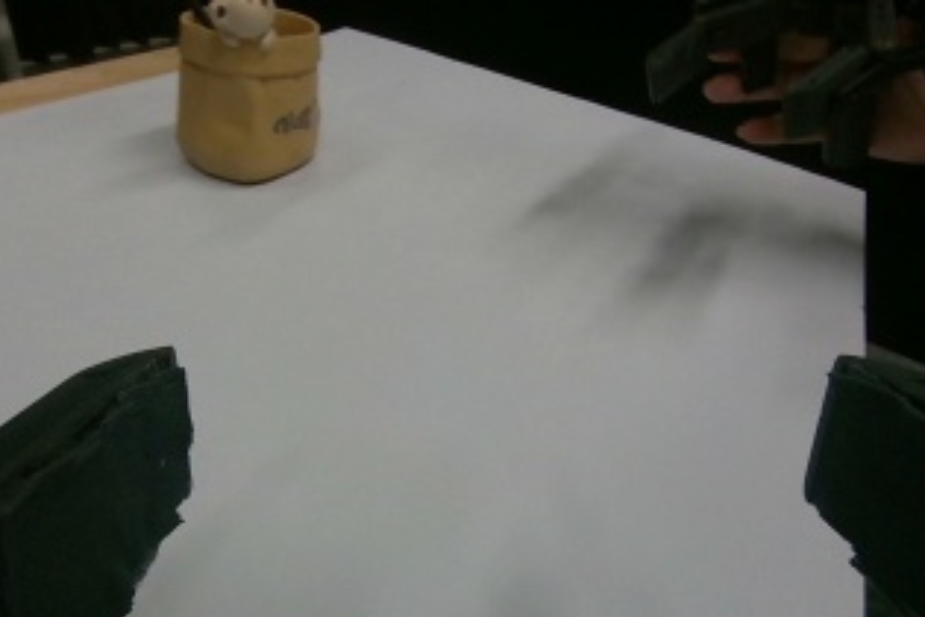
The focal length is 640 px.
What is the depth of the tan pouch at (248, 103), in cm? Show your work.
True span ≈ 6.9 cm
Endpoints: (248, 45), (248, 180)
Apparent span = 180 - 45 = 135 px
Depth = focal length * true span / apparent span = 640 * 6.9 / 135 = 32.7 cm
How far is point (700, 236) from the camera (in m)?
0.396
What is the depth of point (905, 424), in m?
0.074
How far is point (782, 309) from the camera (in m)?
0.343
